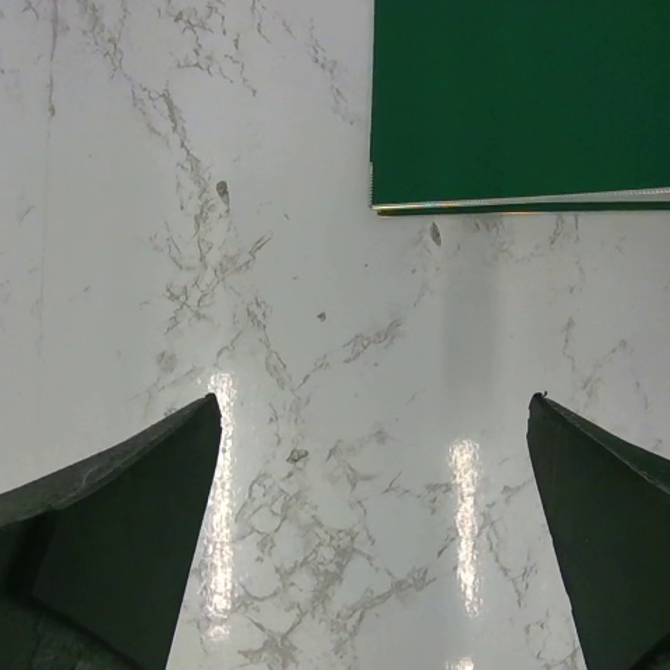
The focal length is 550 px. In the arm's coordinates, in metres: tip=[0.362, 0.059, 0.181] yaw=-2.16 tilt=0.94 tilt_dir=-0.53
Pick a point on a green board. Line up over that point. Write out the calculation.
Green board: at (510, 103)
Going straight down, the gripper lands at: (396, 394)
Error right in the image ≈ 0.063 m
Error up in the image ≈ 0.155 m
Image right, in the arm's axes = (cos(yaw), sin(yaw)) = (cos(-2.16), sin(-2.16)) = (-0.556, -0.831)
Image up, in the arm's axes = (-sin(yaw), cos(yaw)) = (0.831, -0.556)
Move = error right × image right + error up × image up = 0.063 × (-0.556, -0.831) + 0.155 × (0.831, -0.556) = (0.094, -0.139) m
Goal = tip + move = (0.362, 0.059) + (0.094, -0.139) = (0.456, -0.080) m
Distance to move = √(0.094² + (-0.139)²) = 0.168 m
Lined up already (within 0.02 m)? 0.168 ≥ 0.02, so no
